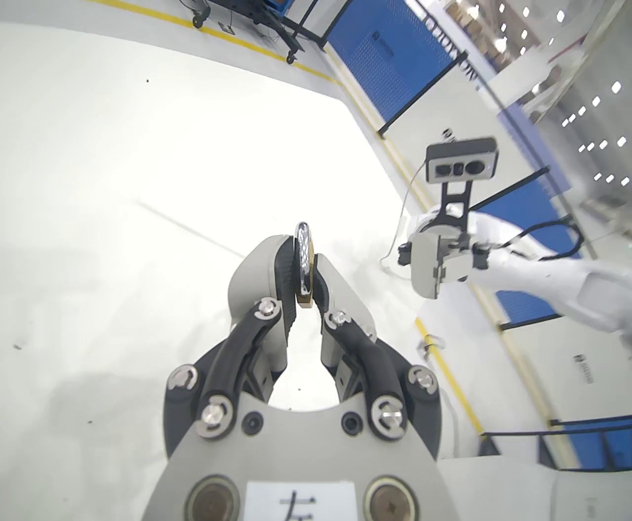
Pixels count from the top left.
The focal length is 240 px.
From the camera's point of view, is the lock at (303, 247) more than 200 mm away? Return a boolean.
false
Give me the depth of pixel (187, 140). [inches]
11.4 in
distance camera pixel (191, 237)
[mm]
250 mm
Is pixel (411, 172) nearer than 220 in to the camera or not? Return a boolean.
true
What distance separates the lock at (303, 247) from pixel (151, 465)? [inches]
8.1 in
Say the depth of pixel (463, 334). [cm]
225.9 cm
